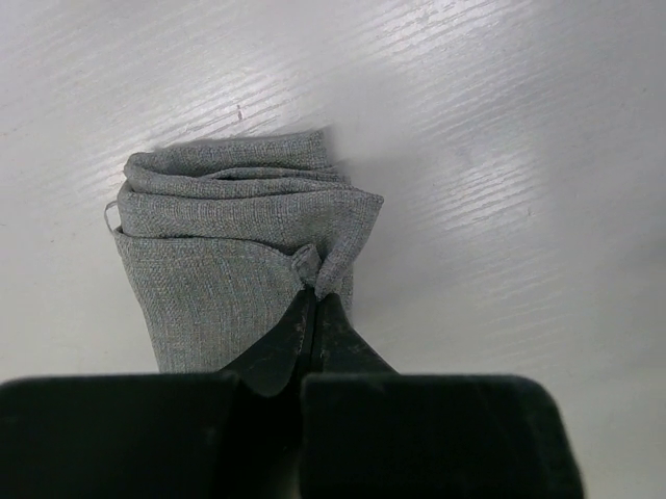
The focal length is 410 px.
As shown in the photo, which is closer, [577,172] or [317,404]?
[317,404]

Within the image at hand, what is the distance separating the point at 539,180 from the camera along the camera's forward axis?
0.148 m

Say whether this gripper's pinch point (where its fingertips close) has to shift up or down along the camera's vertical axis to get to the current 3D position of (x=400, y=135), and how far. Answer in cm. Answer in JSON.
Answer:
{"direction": "up", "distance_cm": 5.9}

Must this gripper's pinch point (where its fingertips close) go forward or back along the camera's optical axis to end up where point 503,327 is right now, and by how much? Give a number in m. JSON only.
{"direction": "forward", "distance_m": 0.022}

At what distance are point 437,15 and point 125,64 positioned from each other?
0.352 ft

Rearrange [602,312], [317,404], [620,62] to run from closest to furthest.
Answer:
[317,404]
[620,62]
[602,312]

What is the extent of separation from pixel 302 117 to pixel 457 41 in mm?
57

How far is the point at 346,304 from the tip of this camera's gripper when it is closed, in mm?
16

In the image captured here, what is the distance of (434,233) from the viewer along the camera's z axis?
0.516ft

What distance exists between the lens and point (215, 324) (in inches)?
6.61

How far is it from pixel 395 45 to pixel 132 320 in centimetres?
15.5

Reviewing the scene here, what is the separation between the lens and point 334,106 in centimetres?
14.2

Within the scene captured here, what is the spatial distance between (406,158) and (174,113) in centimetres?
8.5

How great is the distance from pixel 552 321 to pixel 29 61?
0.222m

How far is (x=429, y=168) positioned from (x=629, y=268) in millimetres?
90

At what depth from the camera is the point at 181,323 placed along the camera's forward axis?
0.551 ft

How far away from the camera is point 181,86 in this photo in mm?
142

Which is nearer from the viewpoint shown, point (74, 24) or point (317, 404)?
point (317, 404)

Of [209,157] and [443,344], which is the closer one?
[209,157]

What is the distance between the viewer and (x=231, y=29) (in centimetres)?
13.5

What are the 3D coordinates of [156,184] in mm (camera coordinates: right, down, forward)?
(-64, -25, 145)

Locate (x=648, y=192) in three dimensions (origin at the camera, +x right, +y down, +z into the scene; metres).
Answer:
(0.115, -0.023, 0.147)

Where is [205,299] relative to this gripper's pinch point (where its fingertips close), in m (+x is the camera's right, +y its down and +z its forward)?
(-0.046, 0.002, 0.013)

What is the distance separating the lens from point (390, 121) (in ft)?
0.469

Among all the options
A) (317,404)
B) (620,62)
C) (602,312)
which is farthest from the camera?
(602,312)

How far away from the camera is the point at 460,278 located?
0.164 metres

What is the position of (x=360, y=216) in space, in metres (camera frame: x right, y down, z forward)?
(0.008, -0.013, 0.141)
